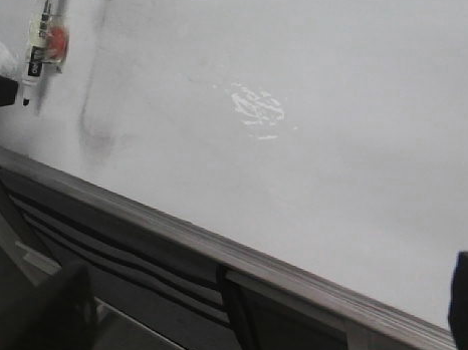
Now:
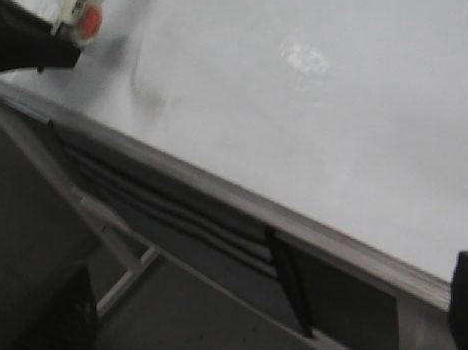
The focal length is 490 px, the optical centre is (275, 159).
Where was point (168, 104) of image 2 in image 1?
[117, 143]
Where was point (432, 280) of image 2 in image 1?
[377, 306]
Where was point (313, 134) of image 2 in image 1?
[262, 168]
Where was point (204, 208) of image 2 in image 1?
[153, 252]
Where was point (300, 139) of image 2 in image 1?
[250, 174]
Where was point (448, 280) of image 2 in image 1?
[395, 308]
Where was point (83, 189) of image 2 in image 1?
[26, 241]
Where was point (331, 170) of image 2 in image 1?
[280, 203]
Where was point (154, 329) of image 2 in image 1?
out of view
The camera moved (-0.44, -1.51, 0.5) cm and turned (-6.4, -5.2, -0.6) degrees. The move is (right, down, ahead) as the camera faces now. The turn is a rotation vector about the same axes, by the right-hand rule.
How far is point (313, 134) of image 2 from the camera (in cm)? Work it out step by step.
Same point in image 1: (262, 168)
Lens distortion: small
Without the rotation = (262, 168) rotated by (6.4, 5.2, 0.6) degrees = (307, 113)
Parallax in y = 113 − 134 = -21 px
Pixels from centre = 113 − 159 = -46 px
Depth = (focal length × move down − pixels from centre × move ahead) ÷ parallax = (490 × (-1.51) − (-46) × 0.5) ÷ (-21) = (-739.9 − (-23)) ÷ (-21) = -716.9 ÷ (-21) = 34.1 cm
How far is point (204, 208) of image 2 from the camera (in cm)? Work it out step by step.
Same point in image 1: (153, 252)
Lens distortion: small
Without the rotation = (153, 252) rotated by (6.4, 5.2, 0.6) degrees = (200, 194)
Parallax in y = 194 − 208 = -14 px
Pixels from centre = 194 − 159 = 35 px
Depth = (focal length × move down − pixels from centre × move ahead) ÷ parallax = (490 × (-1.51) − 35 × 0.5) ÷ (-14) = (-739.9 − 17.5) ÷ (-14) = -757.4 ÷ (-14) = 54.1 cm
